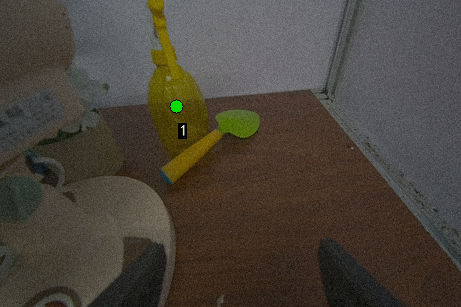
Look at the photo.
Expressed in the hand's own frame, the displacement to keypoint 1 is 7.9 cm left, 1.4 cm up and 19.6 cm forward.
